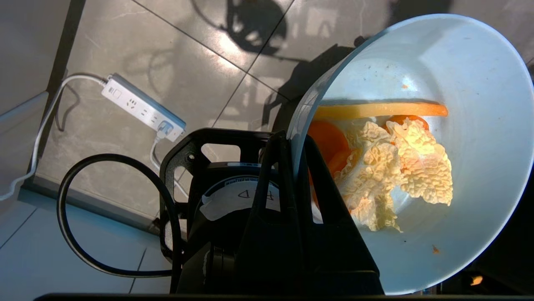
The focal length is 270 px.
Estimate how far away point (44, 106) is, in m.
0.58
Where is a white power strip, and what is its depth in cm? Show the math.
Location: (121, 92)
Edge pixels: (136, 118), (150, 97)
Size in pixels = √((150 − 136)² + (118 − 97)²) = 25 px
Real size ≈ 6.3 cm
Distance from the camera = focal length × real size ÷ size in pixels = 270 × 6.3 ÷ 25 = 68.0 cm
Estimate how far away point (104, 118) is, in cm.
71.5
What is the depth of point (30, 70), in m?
0.48
